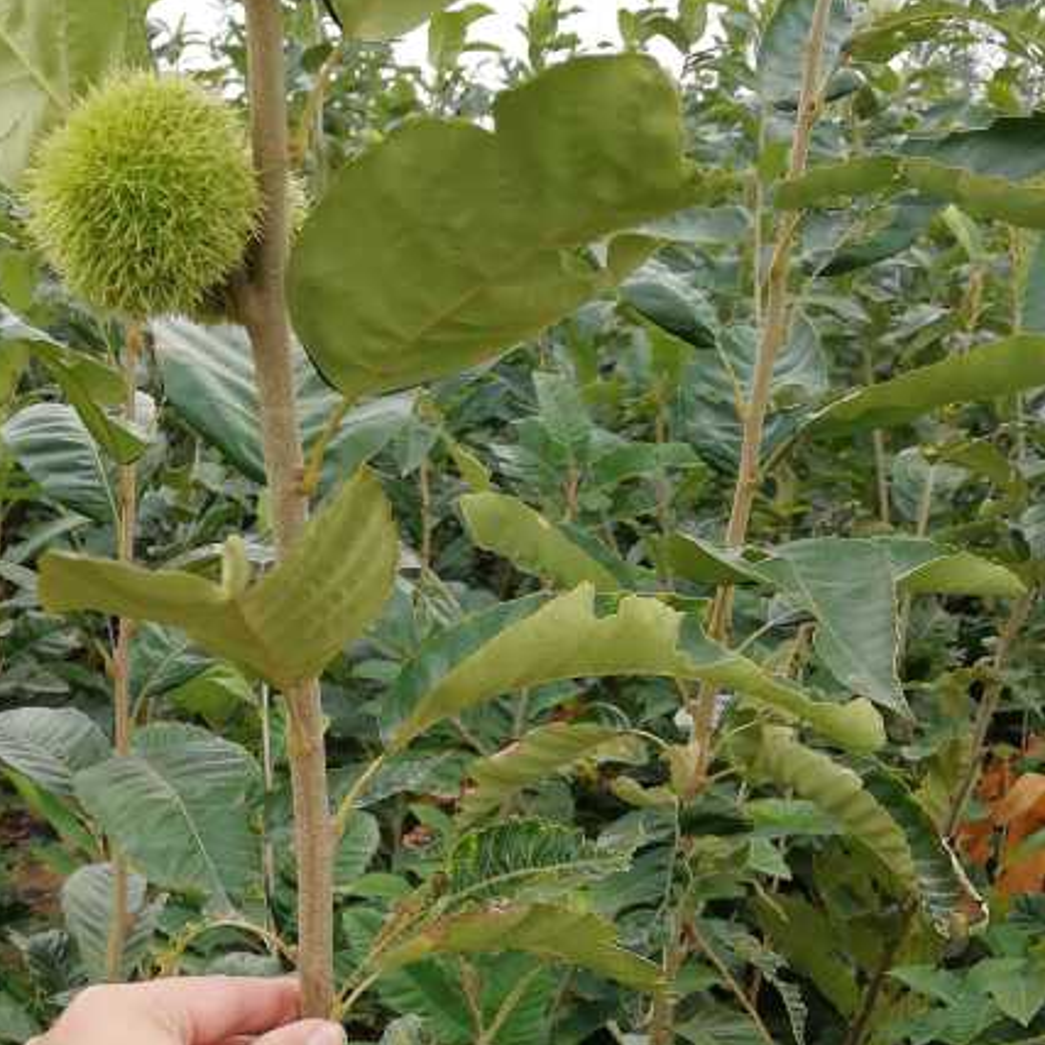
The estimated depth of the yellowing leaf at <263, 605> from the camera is fifty-one centimetres.
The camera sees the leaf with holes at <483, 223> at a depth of fifty-one centimetres.
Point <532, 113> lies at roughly forty-eight centimetres from the camera.
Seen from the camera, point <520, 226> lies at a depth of fifty-one centimetres.
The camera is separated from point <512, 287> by fifty-three centimetres.
